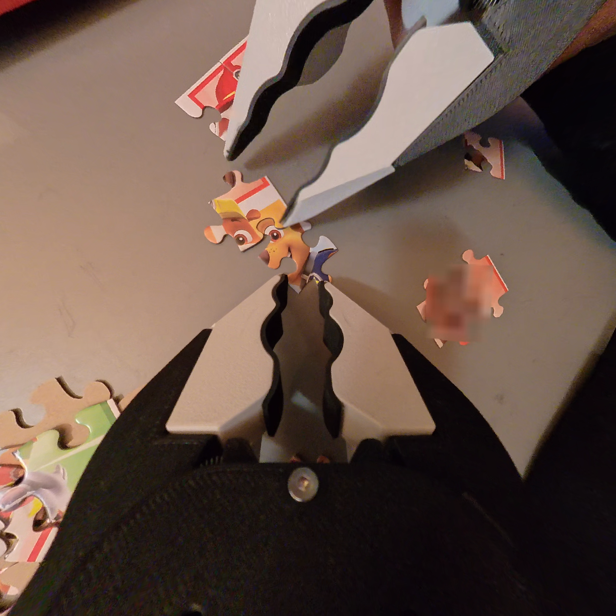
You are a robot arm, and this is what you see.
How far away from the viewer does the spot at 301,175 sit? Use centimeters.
16.3 cm
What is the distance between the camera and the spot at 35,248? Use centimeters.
12.3 cm
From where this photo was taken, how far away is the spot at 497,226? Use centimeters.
20.1 cm
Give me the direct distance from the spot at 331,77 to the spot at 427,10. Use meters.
0.102 m
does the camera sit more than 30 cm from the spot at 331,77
no
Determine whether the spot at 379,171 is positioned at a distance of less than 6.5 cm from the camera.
no
